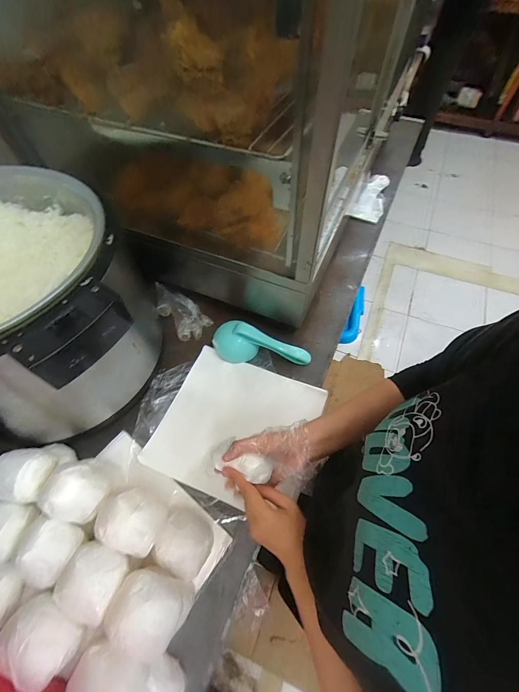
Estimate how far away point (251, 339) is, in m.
0.571
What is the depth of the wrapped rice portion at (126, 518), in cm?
39.7
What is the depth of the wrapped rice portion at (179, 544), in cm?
43.0
